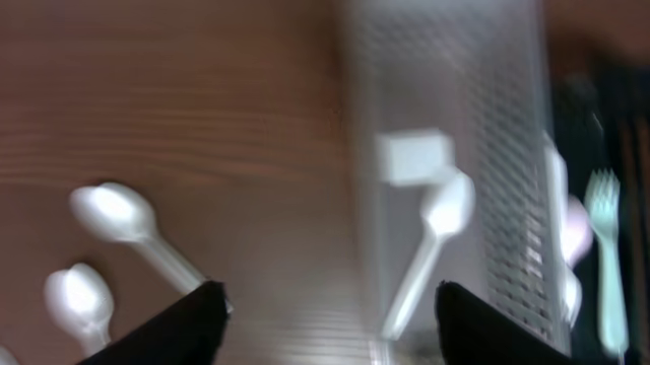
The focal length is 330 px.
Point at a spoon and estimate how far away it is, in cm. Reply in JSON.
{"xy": [77, 293], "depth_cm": 31.2}
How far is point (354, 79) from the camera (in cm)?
32.2
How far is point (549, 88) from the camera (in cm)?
31.7
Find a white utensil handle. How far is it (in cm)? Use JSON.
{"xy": [418, 274], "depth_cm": 31.2}
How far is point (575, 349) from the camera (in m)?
0.305
